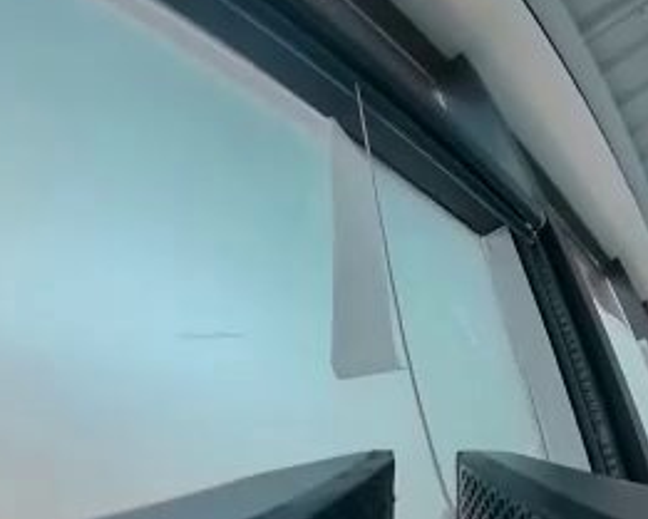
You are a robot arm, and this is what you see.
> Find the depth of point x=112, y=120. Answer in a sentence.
Along the camera's viewing axis, point x=112, y=120 is 24.1 centimetres out.
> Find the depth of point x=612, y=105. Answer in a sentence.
Along the camera's viewing axis, point x=612, y=105 is 112.4 centimetres out.
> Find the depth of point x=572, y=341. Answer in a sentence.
Along the camera's viewing axis, point x=572, y=341 is 42.3 centimetres out.
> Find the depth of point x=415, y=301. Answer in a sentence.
Along the camera's viewing axis, point x=415, y=301 is 36.7 centimetres out.
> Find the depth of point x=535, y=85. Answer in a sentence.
Along the camera's viewing axis, point x=535, y=85 is 103.0 centimetres out.
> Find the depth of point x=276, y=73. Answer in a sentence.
Along the camera's viewing axis, point x=276, y=73 is 37.6 centimetres out.
